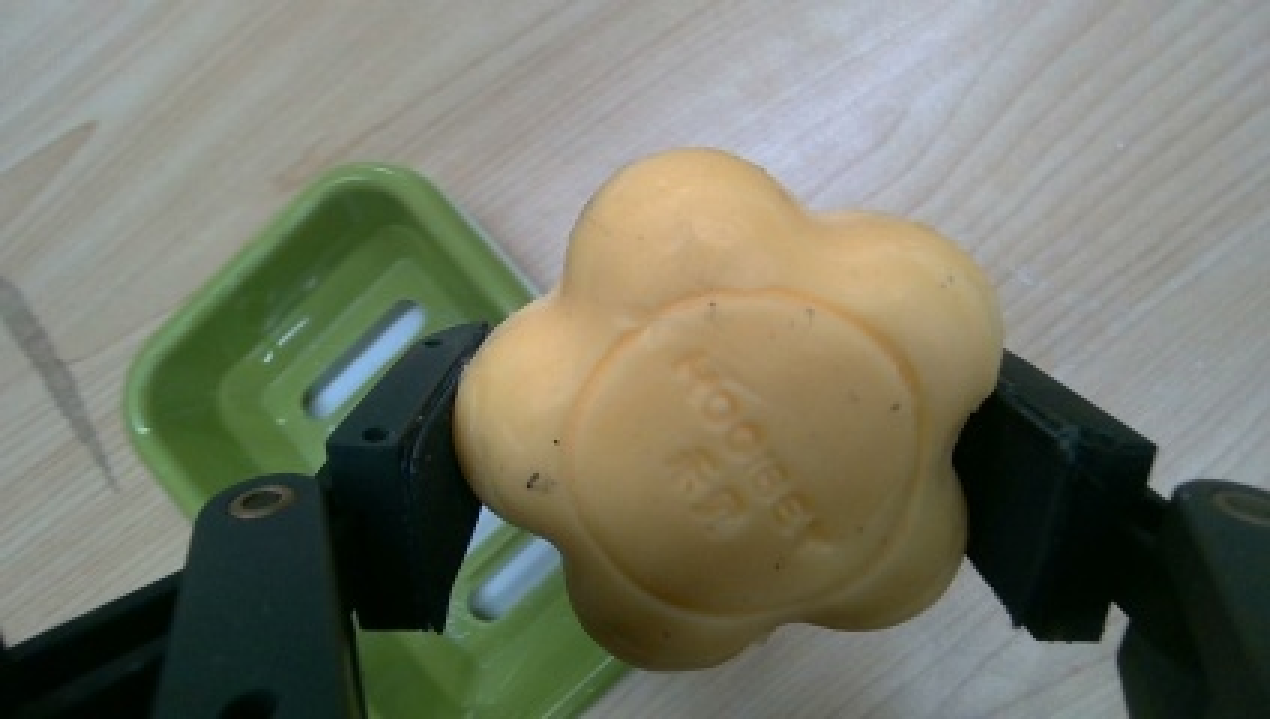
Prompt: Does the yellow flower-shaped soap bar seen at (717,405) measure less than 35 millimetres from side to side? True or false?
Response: False

